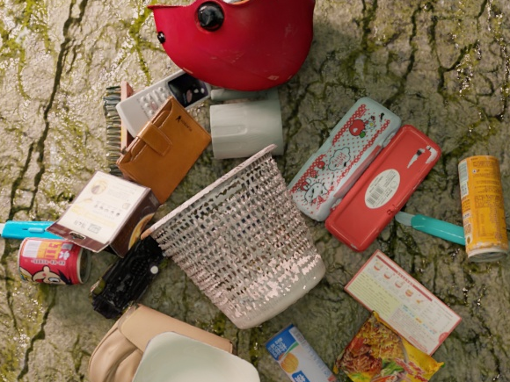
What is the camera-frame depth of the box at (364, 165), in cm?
119.0
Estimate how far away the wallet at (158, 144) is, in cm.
118.8
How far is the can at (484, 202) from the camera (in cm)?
114.9
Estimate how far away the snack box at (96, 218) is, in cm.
117.5
